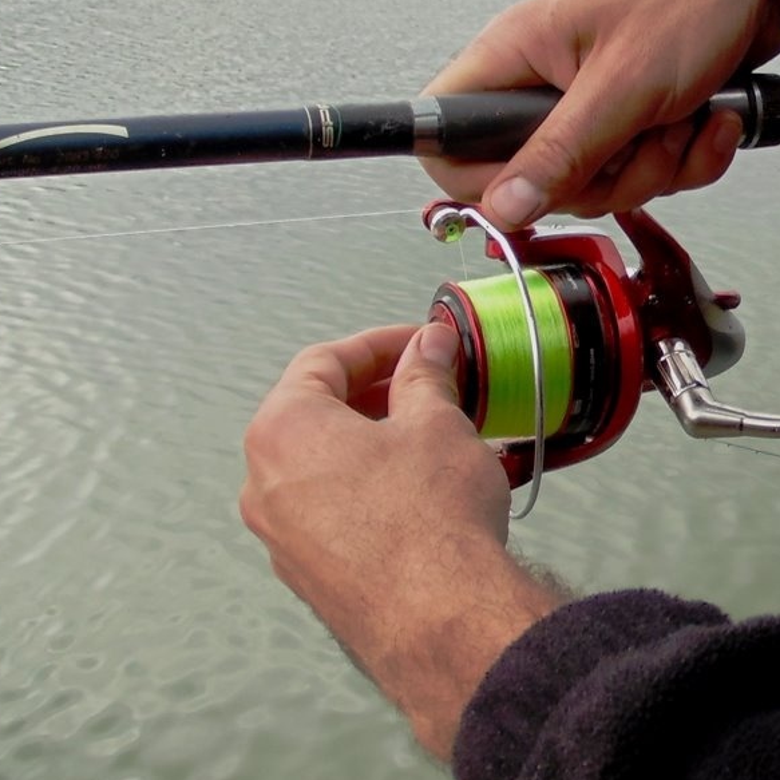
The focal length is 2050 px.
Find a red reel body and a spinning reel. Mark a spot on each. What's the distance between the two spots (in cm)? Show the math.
Red reel body: at (593, 329), depth ≈ 79.9 cm
Spinning reel: at (617, 352), depth ≈ 80.1 cm
Gap across the image ≈ 1.3 cm
Depth gap = 80.1 - 79.9 = 0.2 cm
Straight-line distance = sqrt(gap across the image^2 + depth gap^2) = sqrt(1.3^2 + 0.2^2) = 1.3 cm
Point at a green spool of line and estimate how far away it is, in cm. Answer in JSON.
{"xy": [519, 353], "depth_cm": 77.3}
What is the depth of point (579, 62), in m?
0.798
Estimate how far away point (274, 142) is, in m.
0.774
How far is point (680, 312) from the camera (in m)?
0.856
